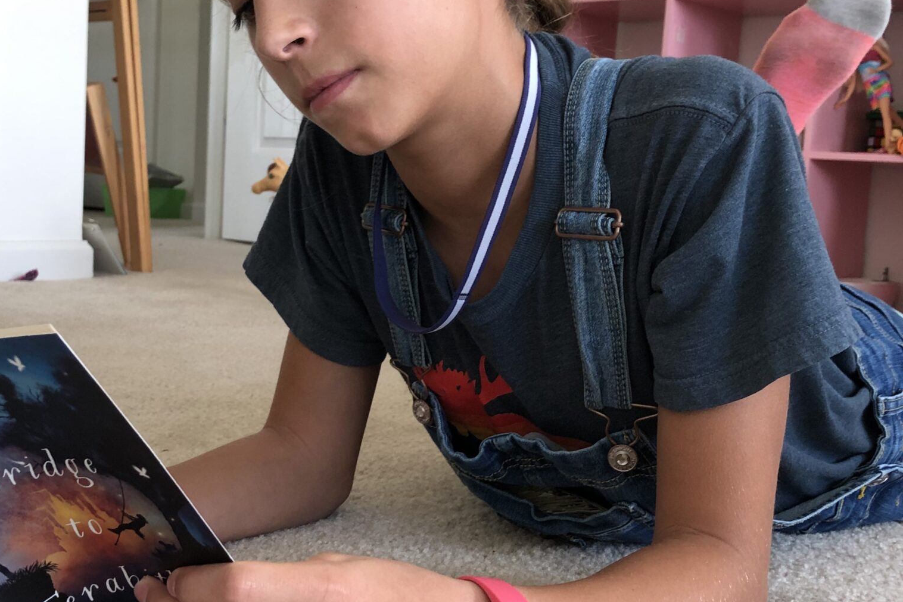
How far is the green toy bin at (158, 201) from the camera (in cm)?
445.7
